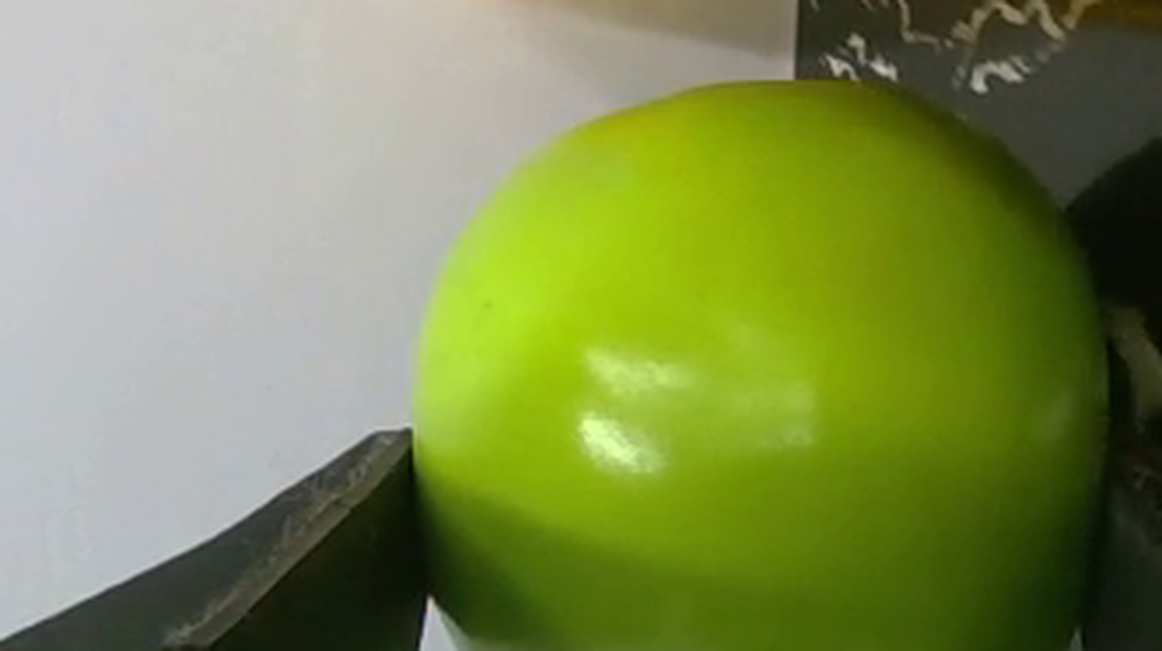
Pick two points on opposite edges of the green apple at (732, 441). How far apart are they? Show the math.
Actual span ≈ 6.7 cm
Endpoints: (418, 441), (1104, 441)
Apparent span = 1104 - 418 = 686 px
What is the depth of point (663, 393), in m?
0.119
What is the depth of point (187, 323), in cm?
22.0
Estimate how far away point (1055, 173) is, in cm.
16.9
